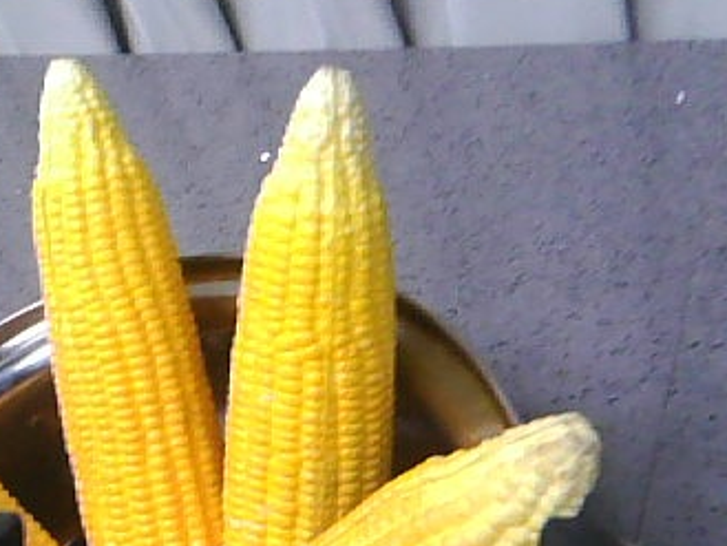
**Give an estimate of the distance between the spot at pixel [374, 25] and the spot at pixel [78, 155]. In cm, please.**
37.7

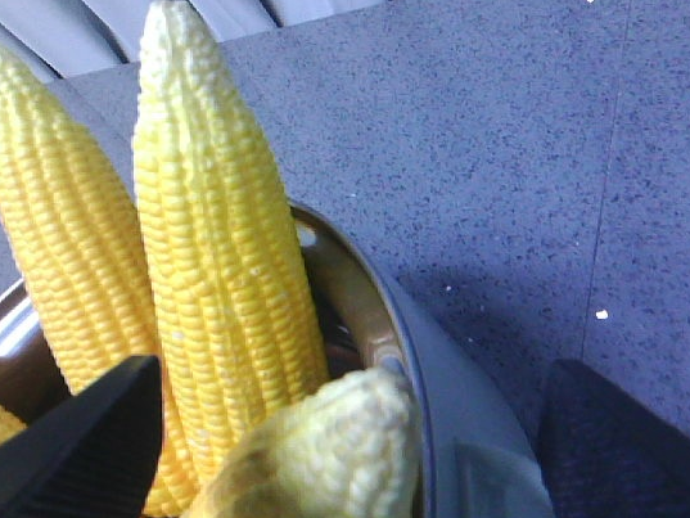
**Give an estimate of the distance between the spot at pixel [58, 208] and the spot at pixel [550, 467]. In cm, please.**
17.8

